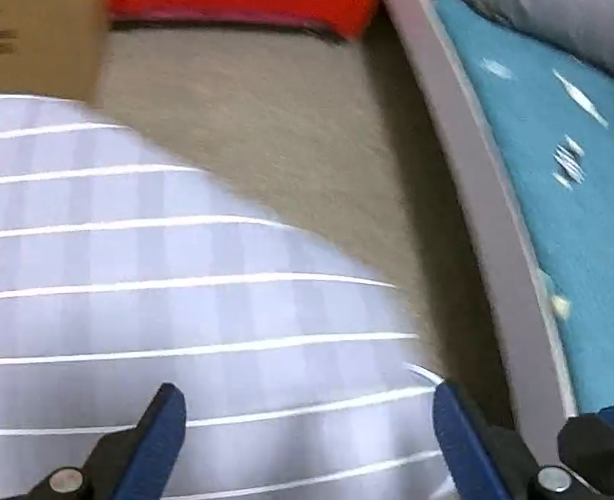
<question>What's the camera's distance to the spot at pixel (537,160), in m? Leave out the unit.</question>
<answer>0.761</answer>
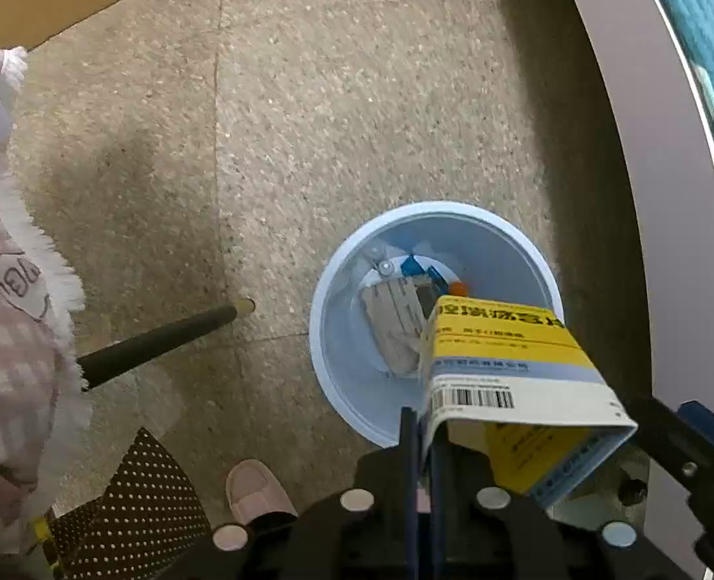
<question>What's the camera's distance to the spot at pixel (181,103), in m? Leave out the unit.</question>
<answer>0.635</answer>
